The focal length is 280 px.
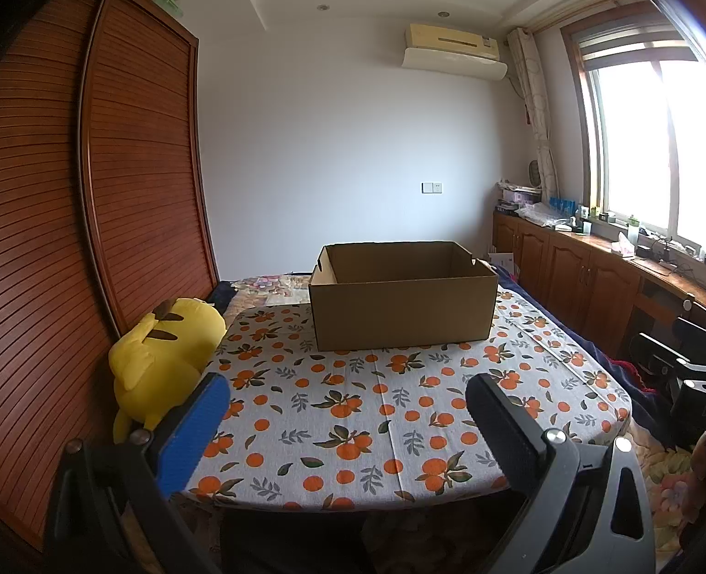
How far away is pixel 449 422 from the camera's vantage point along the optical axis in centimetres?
30.5

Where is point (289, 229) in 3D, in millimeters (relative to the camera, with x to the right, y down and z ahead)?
(-515, -464, 2218)

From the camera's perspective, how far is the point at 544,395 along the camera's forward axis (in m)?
0.32

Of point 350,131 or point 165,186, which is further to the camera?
point 350,131

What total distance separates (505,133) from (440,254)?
2.18m

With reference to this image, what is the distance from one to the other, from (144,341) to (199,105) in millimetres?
2152

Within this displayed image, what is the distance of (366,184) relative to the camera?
212.0 cm

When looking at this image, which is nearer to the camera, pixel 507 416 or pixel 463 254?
pixel 507 416

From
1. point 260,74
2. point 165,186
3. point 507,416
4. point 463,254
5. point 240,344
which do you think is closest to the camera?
point 507,416

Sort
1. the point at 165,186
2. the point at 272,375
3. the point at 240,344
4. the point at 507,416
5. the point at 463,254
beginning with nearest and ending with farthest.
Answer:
the point at 507,416, the point at 272,375, the point at 240,344, the point at 463,254, the point at 165,186

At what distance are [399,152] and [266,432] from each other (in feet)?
7.16

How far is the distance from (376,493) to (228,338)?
40.6 centimetres

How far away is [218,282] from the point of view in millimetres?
1328

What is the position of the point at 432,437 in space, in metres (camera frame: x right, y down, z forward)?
(0.094, 0.175, 0.288)

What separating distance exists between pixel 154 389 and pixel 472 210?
2.45m

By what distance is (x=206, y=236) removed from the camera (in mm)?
1198

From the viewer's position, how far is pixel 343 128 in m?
1.94

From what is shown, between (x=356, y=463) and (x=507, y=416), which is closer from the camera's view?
(x=507, y=416)

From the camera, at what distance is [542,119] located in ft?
5.09

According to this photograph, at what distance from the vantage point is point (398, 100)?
73.33 inches

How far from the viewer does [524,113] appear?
6.159 ft

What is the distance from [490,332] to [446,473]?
1.035ft

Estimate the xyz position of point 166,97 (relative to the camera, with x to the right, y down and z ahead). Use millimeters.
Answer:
(-730, -757, 744)
